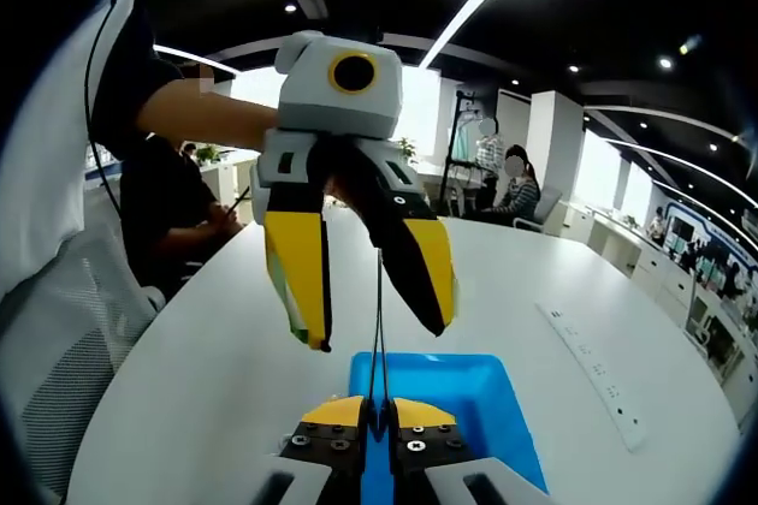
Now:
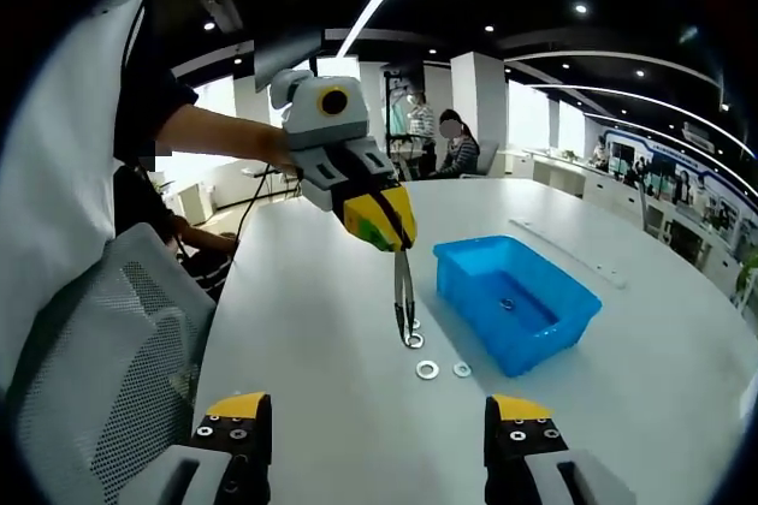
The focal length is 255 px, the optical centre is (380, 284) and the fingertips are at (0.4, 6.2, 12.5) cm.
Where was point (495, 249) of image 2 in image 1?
[469, 372]
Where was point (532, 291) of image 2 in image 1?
[485, 435]
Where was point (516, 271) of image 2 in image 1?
[484, 404]
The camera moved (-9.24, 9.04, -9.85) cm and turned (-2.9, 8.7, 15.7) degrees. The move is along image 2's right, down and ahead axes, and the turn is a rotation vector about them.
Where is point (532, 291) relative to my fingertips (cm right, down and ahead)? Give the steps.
Match in image 1: (485, 435)
Lens distortion: too large to triangulate
Estimated depth ≈ 27.3 cm
Right of the camera ≈ 18.6 cm
Down from the camera ≈ 0.9 cm
From the fingertips = (right, down, depth) - fingertips = (18.6, 0.9, 27.3) - (0.4, 6.2, 12.5) = (18.2, -5.3, 14.8) cm
Between the fingers? no
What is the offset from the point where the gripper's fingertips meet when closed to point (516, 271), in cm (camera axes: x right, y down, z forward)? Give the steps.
Match in image 1: (484, 404)
Lens distortion: too large to triangulate
Estimated depth ≈ 29.8 cm
Right of the camera ≈ 17.7 cm
Down from the camera ≈ -1.7 cm
From the fingertips = (right, down, depth) - fingertips = (17.7, -1.7, 29.8) - (0.4, 6.2, 12.5) = (17.3, -7.9, 17.3) cm
Between the fingers? no
